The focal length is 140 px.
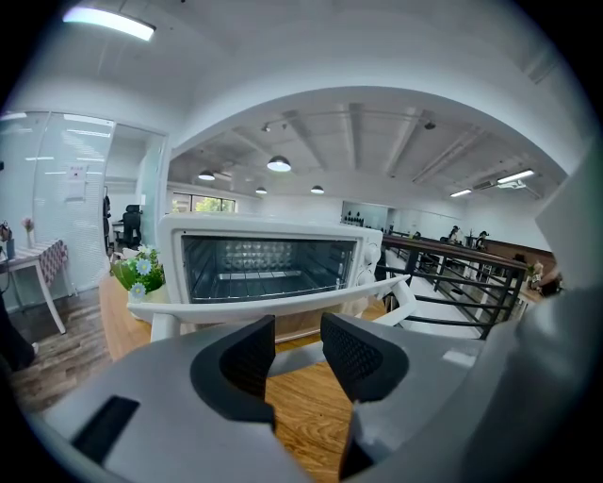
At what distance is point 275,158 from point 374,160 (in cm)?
338.0

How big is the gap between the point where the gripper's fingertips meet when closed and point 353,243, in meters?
0.222

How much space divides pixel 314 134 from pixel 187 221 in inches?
169.45

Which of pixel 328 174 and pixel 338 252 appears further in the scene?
pixel 328 174

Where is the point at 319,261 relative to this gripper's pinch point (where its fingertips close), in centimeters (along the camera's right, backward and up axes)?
(4.5, -31.4, -0.7)

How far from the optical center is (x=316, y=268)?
44.1 centimetres

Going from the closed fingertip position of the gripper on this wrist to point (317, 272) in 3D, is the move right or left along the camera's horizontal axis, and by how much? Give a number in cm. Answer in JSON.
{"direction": "right", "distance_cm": 3.8}

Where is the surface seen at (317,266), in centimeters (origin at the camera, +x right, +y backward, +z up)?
(4.6, -43.8, -7.7)

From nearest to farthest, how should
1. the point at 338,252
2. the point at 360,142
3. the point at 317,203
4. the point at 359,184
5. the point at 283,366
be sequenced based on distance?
the point at 283,366
the point at 338,252
the point at 360,142
the point at 359,184
the point at 317,203

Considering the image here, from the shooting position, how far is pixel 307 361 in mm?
99

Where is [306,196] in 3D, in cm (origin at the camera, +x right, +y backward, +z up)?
(18.7, -597.2, 195.6)

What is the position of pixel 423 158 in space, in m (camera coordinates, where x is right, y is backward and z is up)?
(3.669, -3.160, 2.515)

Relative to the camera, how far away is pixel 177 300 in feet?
0.539

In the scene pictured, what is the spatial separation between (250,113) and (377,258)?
1907 millimetres

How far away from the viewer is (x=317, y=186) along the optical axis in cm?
547.9

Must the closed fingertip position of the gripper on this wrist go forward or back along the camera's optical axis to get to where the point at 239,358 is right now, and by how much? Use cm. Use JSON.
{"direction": "back", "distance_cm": 4.9}

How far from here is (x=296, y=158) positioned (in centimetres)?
460.5

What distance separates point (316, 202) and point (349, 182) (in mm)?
1593

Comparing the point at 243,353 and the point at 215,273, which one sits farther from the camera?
the point at 215,273

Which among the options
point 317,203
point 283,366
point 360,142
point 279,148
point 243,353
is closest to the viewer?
point 243,353

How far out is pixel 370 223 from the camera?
583.7 centimetres

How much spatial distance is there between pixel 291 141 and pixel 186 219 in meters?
4.498

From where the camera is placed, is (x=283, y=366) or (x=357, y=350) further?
(x=283, y=366)

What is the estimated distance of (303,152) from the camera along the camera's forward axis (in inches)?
164.69

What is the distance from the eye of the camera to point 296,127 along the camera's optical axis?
3.002 m

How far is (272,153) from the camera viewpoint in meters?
4.248

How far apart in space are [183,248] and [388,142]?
4658 mm
